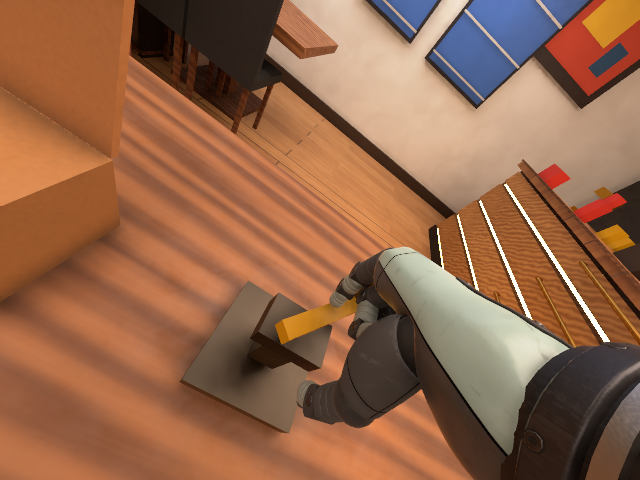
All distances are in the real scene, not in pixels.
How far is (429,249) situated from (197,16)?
2591mm

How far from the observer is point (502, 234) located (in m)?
1.81

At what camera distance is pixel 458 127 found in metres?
2.59

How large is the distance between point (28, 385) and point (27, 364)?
0.70 inches

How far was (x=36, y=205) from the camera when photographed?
0.18m

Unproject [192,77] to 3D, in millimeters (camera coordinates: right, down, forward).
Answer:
(-821, -1047, 1468)

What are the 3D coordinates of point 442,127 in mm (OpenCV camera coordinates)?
(1415, -1300, 2632)

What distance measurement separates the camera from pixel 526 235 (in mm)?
1639

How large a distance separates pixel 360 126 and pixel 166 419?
3172 millimetres

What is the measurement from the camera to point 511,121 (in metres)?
2.42

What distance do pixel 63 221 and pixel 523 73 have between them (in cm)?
332.2

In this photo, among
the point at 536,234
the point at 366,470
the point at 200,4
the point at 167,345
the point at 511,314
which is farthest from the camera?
the point at 536,234

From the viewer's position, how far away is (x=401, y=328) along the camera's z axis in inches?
3.56

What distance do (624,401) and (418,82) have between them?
3.11 meters

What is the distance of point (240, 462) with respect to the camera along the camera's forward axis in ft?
0.78

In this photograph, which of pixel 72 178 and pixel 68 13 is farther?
pixel 72 178

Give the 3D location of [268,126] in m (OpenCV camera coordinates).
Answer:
(-0.472, -1.040, 2.088)

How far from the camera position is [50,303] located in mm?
226

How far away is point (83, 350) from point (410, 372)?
0.30 meters

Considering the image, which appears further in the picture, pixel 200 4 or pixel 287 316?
pixel 200 4

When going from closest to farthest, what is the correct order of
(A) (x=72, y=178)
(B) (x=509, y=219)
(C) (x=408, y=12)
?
(A) (x=72, y=178), (B) (x=509, y=219), (C) (x=408, y=12)

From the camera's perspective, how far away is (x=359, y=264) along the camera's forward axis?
0.583 feet
